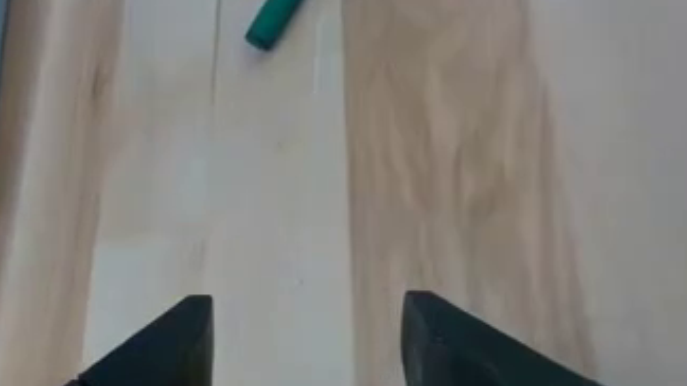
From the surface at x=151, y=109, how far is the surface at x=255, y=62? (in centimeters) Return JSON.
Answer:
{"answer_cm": 4.1}
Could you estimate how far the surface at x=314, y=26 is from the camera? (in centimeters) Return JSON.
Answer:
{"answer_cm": 18.8}
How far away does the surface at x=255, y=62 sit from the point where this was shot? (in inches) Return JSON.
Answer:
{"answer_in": 7.7}
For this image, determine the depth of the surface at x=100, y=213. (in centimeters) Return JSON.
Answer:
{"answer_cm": 20.6}
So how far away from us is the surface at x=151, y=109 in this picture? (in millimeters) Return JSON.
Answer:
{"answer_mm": 212}
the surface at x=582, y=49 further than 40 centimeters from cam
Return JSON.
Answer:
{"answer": false}
